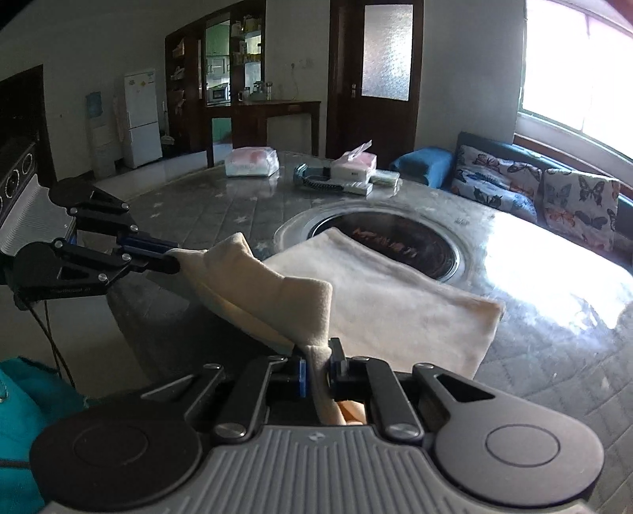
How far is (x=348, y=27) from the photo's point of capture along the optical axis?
2026 mm

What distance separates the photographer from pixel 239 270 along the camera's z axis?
0.582 ft

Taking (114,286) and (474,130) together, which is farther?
(474,130)

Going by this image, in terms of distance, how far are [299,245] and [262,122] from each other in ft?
7.44

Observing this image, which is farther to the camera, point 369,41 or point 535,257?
point 369,41

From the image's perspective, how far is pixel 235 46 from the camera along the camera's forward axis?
269.8 centimetres

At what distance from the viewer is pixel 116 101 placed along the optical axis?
2.91m

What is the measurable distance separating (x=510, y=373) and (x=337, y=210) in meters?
0.41

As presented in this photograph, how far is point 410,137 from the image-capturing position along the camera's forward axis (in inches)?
85.13

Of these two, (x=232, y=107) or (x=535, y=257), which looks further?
(x=232, y=107)

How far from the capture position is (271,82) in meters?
2.57

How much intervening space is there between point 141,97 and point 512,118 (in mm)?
4339

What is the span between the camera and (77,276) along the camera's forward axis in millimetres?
168

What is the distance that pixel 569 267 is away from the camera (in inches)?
16.31

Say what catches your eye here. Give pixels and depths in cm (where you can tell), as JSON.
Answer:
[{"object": "shiny metal ring", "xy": [451, 245]}, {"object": "small green basket", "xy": [312, 176], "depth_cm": 67.4}, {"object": "cream cloth", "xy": [379, 292], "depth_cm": 34.8}, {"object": "tissue box", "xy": [354, 162], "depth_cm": 63.9}, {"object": "round tabletop", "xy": [554, 356], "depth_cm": 25.4}]

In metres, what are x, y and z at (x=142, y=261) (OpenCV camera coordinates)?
(-0.146, -0.010, 0.215)

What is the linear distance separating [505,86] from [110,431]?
2.44 meters

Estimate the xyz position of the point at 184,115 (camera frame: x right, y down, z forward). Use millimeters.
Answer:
(-1995, -2368, 3624)
